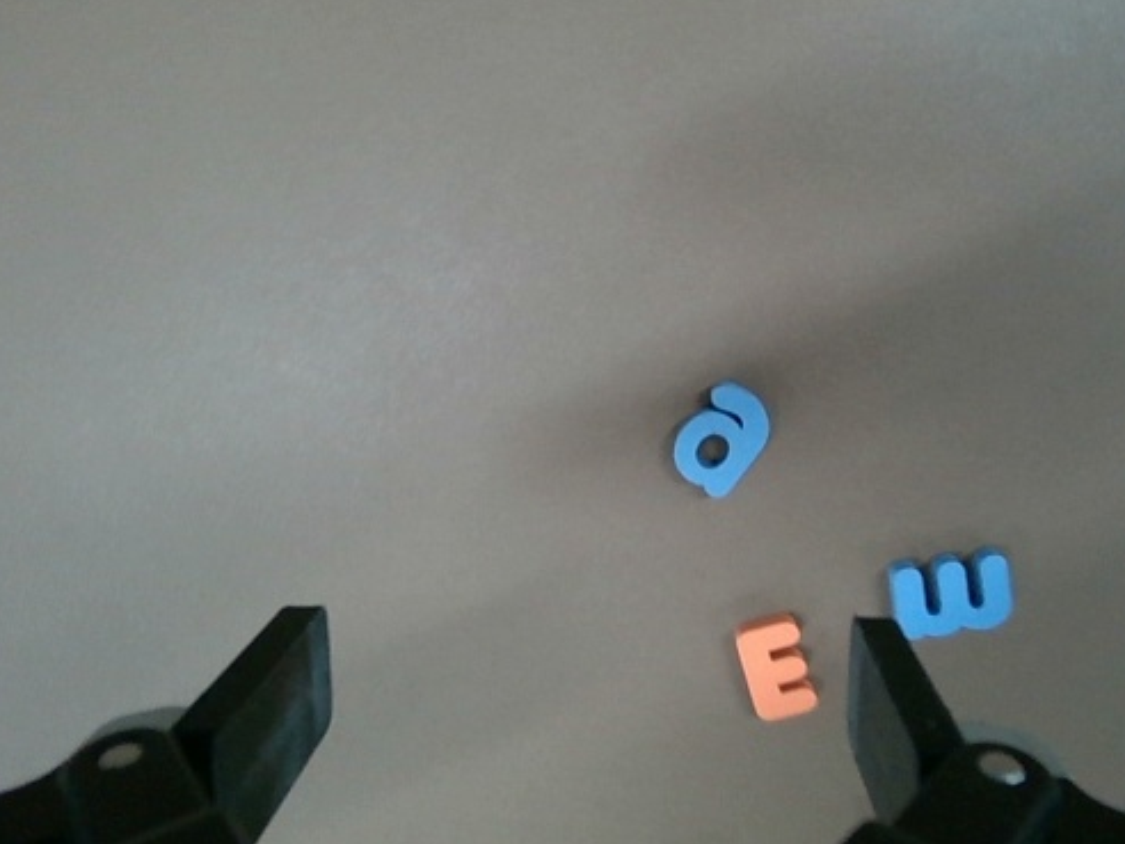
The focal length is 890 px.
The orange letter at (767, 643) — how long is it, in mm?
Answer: roughly 35 mm
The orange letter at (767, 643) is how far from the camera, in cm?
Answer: roughly 28.6 cm
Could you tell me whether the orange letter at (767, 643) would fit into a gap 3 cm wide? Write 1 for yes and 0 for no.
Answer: 1
